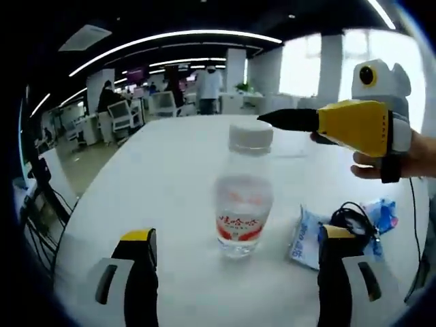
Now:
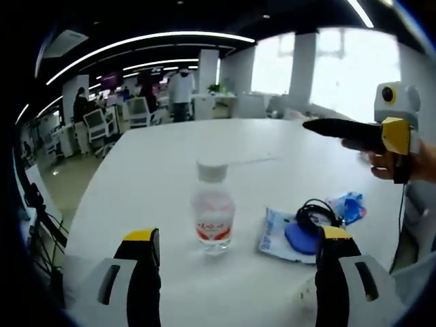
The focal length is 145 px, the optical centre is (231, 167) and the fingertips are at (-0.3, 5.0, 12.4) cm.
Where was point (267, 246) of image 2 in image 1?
[298, 253]
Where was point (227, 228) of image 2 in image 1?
[259, 227]
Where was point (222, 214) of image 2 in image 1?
[253, 208]
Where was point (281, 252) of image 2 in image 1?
[312, 261]
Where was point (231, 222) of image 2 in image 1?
[265, 219]
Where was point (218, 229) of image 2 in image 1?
[247, 226]
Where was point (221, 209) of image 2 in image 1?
[251, 201]
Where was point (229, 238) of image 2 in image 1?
[258, 240]
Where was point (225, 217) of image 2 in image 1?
[258, 212]
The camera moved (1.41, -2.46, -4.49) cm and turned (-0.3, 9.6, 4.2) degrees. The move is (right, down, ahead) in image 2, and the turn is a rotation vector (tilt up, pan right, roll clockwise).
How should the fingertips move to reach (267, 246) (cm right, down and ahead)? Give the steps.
Match in image 1: (298, 253)
Lens distortion: too large to triangulate
Depth by eye ≈ 22.6 cm
Right of the camera ≈ 6.4 cm
Down from the camera ≈ 14.1 cm
From the fingertips = (right, down, depth) - fingertips = (6.4, 14.1, 22.6) - (-0.3, 5.0, 12.4) = (6.7, 9.1, 10.2) cm
Is that point where the fingertips would close? no
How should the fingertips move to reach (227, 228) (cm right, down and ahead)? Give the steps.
Match in image 1: (259, 227)
Lens distortion: too large to triangulate
Depth by eye ≈ 17.7 cm
Right of the camera ≈ -0.5 cm
Down from the camera ≈ 7.9 cm
From the fingertips = (right, down, depth) - fingertips = (-0.5, 7.9, 17.7) - (-0.3, 5.0, 12.4) = (-0.2, 2.9, 5.3) cm
Is that point where the fingertips would close? no
